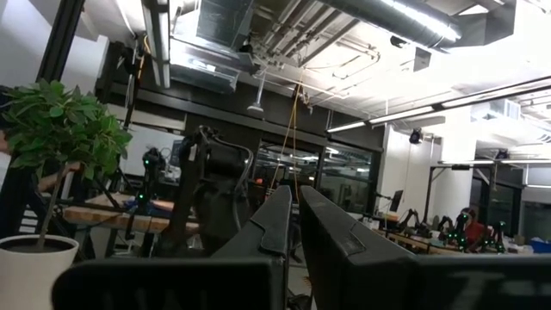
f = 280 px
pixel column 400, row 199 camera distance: 5.13 m
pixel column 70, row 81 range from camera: 3.87 m
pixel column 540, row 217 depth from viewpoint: 4.67 m
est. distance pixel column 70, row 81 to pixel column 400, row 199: 5.62 m
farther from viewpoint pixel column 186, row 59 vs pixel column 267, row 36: pixel column 186, row 59
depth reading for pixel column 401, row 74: 3.81 m
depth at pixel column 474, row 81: 3.43 m
